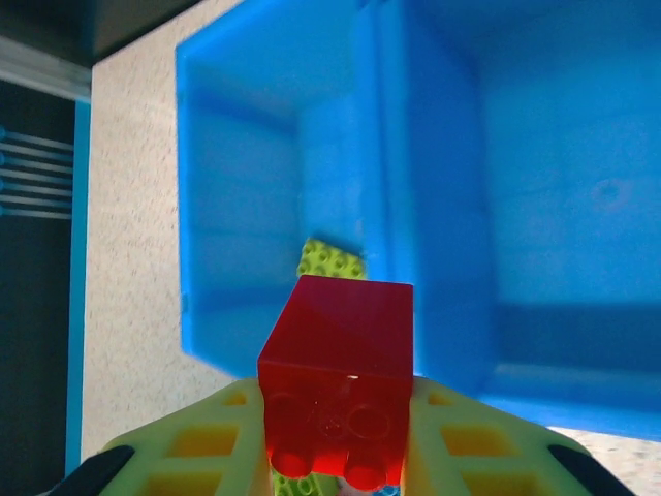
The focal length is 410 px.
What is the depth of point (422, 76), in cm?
18.6
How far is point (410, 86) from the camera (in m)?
0.174
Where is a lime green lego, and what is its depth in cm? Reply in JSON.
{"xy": [322, 258], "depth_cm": 31.3}
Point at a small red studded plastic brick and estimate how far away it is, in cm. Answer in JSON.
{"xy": [336, 359], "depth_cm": 8.1}
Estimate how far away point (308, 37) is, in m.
0.248
